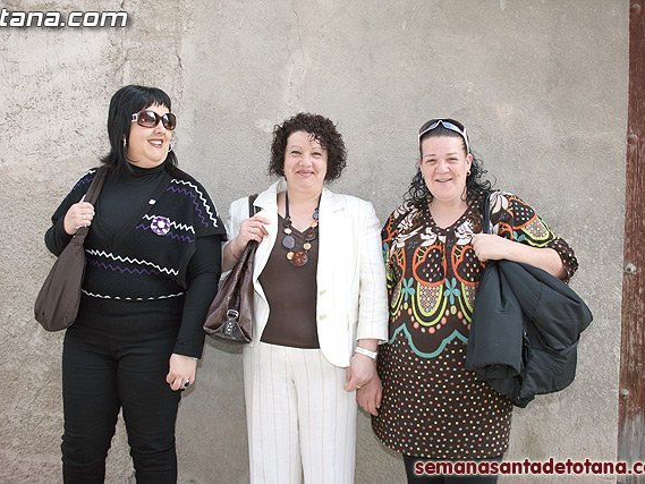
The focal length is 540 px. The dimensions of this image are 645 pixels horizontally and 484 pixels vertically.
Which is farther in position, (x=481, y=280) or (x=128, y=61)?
(x=128, y=61)

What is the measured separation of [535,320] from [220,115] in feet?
7.60

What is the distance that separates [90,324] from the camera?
254 centimetres

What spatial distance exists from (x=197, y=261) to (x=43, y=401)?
182 centimetres

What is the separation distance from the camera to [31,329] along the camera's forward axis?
11.5 feet

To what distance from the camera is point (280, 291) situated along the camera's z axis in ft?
8.48

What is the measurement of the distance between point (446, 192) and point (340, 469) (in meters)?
1.44

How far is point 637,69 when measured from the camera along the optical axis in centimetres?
335

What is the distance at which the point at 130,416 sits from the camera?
2554 mm

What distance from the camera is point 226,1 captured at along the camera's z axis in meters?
3.48

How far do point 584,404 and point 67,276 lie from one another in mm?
3093

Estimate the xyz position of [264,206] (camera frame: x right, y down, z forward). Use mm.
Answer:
(-295, -179, 2736)

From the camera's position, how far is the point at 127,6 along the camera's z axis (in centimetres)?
350

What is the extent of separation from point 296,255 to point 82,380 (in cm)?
116

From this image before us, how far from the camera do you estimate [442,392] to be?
239cm

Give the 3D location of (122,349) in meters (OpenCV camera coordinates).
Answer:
(-0.94, 0.51, 2.52)

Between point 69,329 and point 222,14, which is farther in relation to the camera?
point 222,14

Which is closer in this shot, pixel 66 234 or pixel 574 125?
pixel 66 234

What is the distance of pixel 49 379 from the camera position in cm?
353

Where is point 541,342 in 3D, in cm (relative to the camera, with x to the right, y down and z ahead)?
(92, 42, 226)

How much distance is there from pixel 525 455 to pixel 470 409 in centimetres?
138
